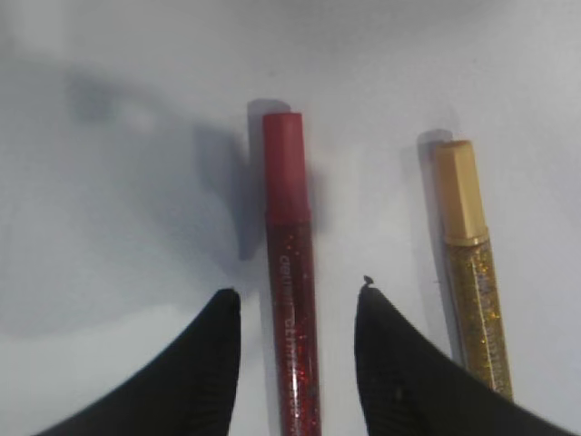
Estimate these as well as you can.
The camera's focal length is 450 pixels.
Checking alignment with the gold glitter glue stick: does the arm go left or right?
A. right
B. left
A.

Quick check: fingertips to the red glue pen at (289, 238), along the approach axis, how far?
1.7 cm

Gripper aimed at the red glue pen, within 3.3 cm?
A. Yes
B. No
A.

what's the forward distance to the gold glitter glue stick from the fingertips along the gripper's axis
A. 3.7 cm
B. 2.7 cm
B.

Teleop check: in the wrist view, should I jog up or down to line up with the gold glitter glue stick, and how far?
0.2 cm up

